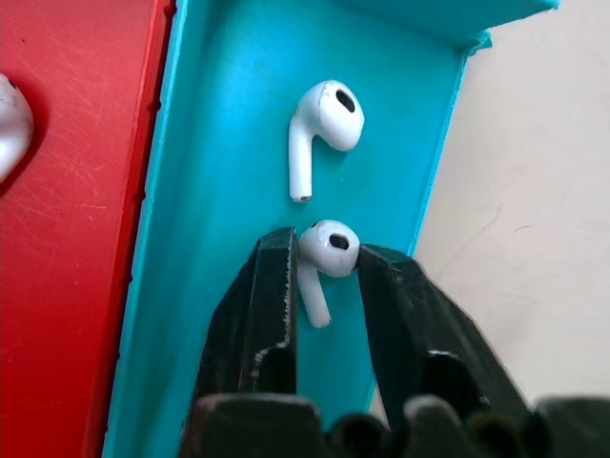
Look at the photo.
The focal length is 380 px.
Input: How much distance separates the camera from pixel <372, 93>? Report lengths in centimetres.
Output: About 10.6 centimetres.
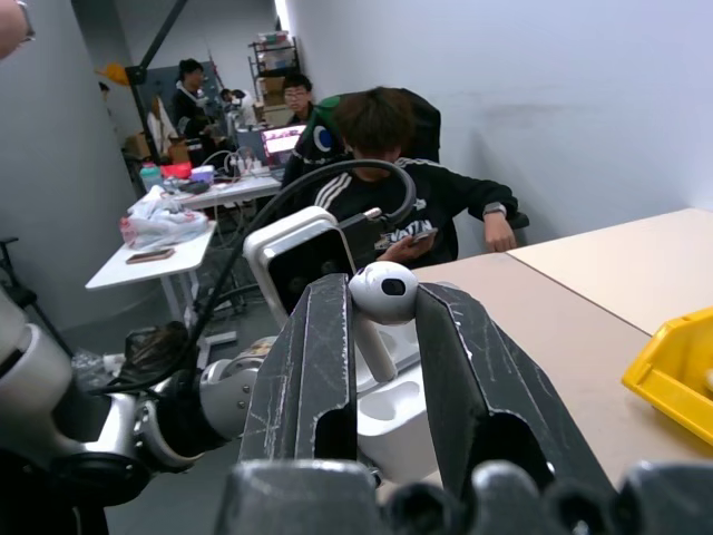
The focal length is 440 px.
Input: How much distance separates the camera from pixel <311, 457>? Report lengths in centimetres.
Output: About 5.4 centimetres.
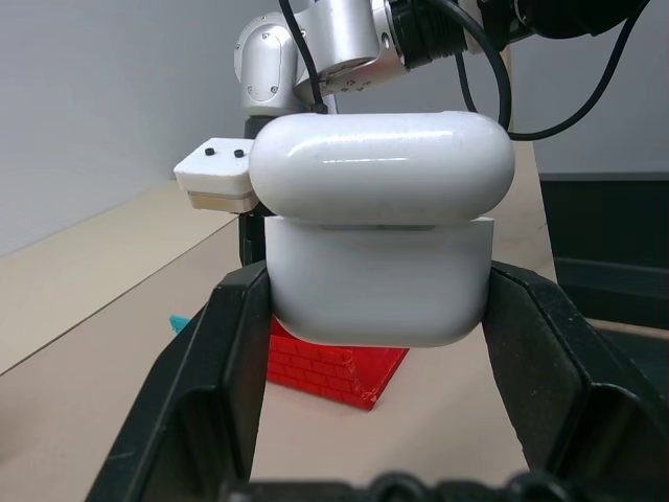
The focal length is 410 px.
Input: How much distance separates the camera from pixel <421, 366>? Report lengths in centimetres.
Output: About 23.6 centimetres.
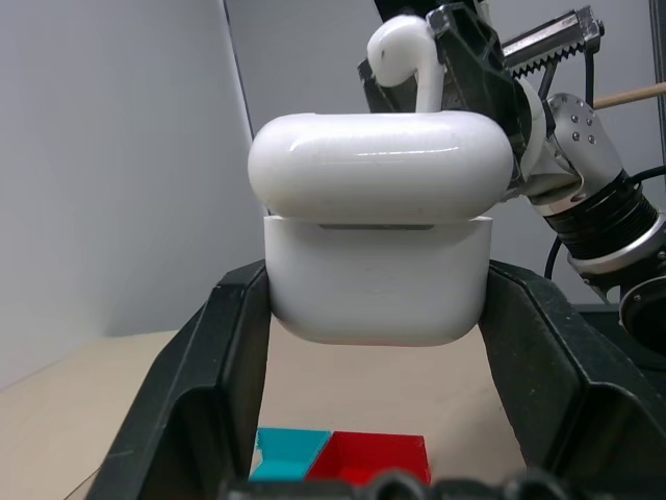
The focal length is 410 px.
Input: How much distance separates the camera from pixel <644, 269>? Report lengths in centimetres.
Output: About 27.1 centimetres.
